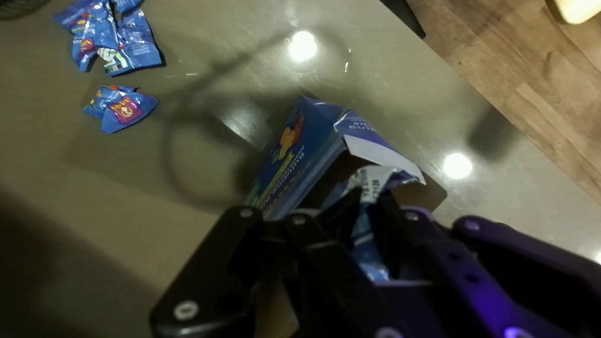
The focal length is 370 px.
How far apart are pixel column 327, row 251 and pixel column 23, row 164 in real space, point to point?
Approximately 47.0 cm

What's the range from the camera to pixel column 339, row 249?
Approximately 10.3 cm

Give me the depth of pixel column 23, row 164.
Approximately 43.4 cm

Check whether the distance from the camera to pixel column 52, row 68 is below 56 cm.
Yep

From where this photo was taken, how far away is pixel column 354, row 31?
Approximately 41.2 cm

